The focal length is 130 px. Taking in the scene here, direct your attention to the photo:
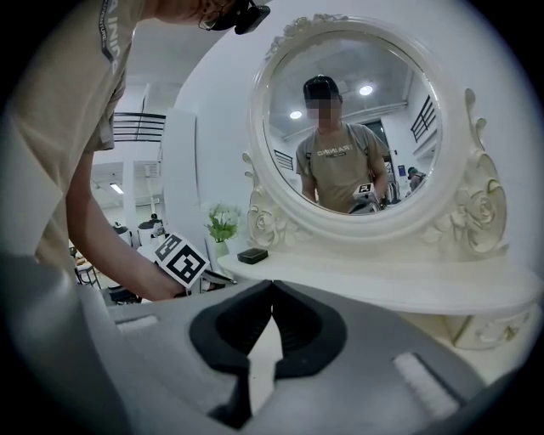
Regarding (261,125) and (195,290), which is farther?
(261,125)

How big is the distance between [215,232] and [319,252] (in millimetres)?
358

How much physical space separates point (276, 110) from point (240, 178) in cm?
28.7

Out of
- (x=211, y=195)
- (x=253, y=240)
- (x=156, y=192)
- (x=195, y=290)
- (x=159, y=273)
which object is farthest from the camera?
(x=156, y=192)

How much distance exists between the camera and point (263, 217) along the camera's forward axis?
37.3cm

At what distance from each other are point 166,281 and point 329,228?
32.9cm

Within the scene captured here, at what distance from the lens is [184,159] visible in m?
0.846

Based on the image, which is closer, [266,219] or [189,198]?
[266,219]

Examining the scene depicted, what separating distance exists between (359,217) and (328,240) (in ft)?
0.276

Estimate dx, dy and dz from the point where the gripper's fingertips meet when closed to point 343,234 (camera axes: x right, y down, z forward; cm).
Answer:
(15.2, -1.9, 13.2)

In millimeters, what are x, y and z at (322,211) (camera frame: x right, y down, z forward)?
(111, -14, 269)

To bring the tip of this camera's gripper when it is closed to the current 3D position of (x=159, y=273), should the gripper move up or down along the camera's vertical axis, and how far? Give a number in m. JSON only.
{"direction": "down", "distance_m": 0.045}

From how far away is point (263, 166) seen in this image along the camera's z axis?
357 millimetres

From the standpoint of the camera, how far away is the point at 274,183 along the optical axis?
1.110ft

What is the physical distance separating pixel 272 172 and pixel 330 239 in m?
0.231

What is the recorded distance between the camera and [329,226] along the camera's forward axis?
25.5 cm

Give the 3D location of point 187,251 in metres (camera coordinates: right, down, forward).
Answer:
(-0.150, 0.059, 0.201)

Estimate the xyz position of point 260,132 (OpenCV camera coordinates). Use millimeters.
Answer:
(-36, -272, 365)

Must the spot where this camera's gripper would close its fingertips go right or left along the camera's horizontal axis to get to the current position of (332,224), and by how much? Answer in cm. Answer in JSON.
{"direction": "right", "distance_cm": 13.2}

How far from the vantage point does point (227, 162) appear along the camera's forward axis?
22.05 inches

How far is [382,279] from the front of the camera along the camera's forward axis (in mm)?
165

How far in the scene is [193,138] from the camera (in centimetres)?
88.5

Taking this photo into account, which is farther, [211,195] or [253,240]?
[211,195]

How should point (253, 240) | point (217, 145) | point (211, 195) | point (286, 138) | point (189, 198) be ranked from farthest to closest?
point (189, 198) > point (211, 195) > point (217, 145) > point (253, 240) > point (286, 138)

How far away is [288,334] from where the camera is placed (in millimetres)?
79

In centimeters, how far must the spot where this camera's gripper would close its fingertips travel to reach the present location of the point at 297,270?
17.7

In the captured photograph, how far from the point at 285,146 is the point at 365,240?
1.085 ft
